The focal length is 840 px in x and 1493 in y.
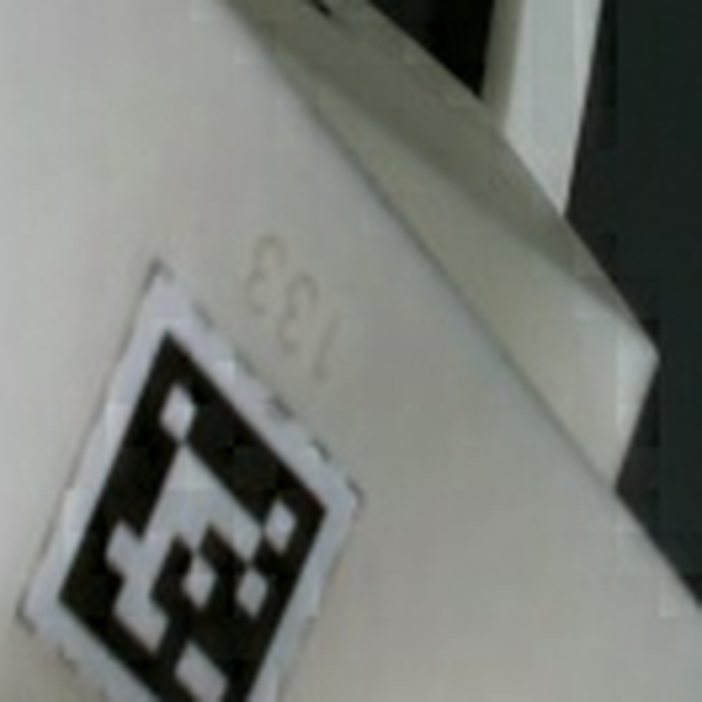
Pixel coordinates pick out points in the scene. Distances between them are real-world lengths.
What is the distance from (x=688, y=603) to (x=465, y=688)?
26 mm

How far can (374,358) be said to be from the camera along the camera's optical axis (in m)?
0.086

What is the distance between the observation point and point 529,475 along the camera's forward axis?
8.9 cm

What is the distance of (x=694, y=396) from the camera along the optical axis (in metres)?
0.278

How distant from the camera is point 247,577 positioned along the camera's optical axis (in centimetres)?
8.8

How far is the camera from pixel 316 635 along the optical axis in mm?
90

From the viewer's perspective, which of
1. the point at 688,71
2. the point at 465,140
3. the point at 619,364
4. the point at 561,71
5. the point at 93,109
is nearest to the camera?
the point at 93,109

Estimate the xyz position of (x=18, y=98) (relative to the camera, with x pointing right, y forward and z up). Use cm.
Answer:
(-3.0, 7.8, 1.3)

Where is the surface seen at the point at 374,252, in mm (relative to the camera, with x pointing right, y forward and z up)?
(2, 84, 6)

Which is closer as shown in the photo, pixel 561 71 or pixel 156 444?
pixel 156 444

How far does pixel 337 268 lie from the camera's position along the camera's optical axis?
0.084 m

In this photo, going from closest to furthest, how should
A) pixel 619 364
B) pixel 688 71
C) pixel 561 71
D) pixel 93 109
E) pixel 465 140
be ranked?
pixel 93 109 → pixel 619 364 → pixel 465 140 → pixel 561 71 → pixel 688 71

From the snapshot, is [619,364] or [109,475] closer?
[109,475]

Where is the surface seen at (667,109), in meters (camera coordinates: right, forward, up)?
(0.098, 0.259, 0.042)

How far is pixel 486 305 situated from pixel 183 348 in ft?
0.165

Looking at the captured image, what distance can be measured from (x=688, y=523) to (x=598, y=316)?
18.6cm

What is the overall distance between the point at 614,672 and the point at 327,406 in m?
0.038

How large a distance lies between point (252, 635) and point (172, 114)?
3.2 centimetres

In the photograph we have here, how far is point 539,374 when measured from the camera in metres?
0.122

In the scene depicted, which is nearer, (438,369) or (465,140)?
(438,369)

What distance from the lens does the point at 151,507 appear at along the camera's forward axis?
86 millimetres

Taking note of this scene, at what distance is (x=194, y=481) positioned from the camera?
8.6 centimetres

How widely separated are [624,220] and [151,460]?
211mm
